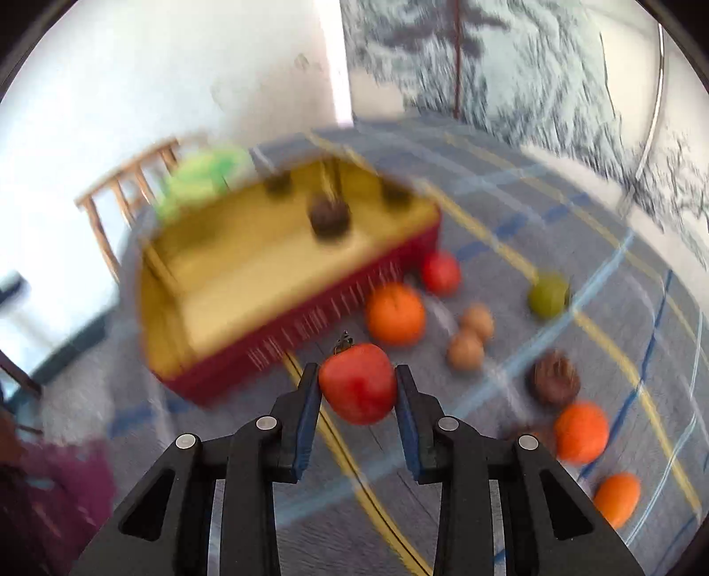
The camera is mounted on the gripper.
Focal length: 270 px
If the arms must not cross, with one working from the image's left and the other from its right, which object goes to the right arm, the red fruit at (358,390) or the dark fruit at (553,377)?
Answer:
the dark fruit
To carry the red fruit at (358,390) over to the green fruit at (548,294), should the arm head toward the left side of the frame?
Answer:
no
Were the photo printed and hung upside down on a wall, which of the green fruit at (548,294) or the red fruit at (358,390) would be seen nearer the floor?
Answer:
the green fruit
If this photo were flipped top-to-bottom, on which side of centre would the green fruit at (548,294) be: left or right?
Answer:
right
After a quarter turn to the right, which edge would the dark fruit at (553,377) be closer to, the top or bottom?
Answer:
bottom
